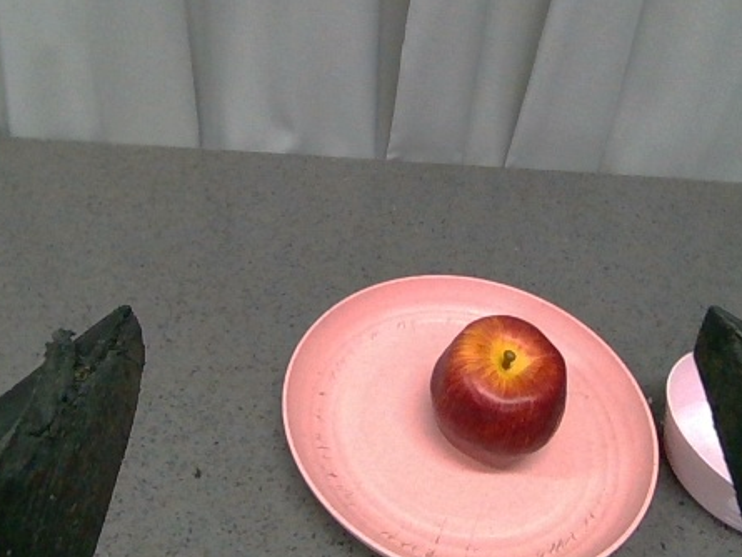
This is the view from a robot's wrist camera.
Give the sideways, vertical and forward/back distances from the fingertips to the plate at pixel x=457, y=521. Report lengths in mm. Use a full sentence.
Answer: Using the gripper's own axes, the move from the fingertips to the plate at pixel x=457, y=521 is 50 mm right, 270 mm down and 154 mm forward.
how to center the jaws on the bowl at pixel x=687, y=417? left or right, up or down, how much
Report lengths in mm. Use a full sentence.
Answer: The planar move that aligns the end effector with the bowl is 202 mm right and 255 mm down.
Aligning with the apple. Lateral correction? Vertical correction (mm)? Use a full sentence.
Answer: Lining up the fingers on the apple means moving them 71 mm right and 200 mm down.
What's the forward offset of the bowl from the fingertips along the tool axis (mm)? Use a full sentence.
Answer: To be level with the bowl, the gripper must still advance 214 mm.
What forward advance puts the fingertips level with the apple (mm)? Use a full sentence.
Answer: The fingertips would come level with the apple after a forward move of 191 mm.
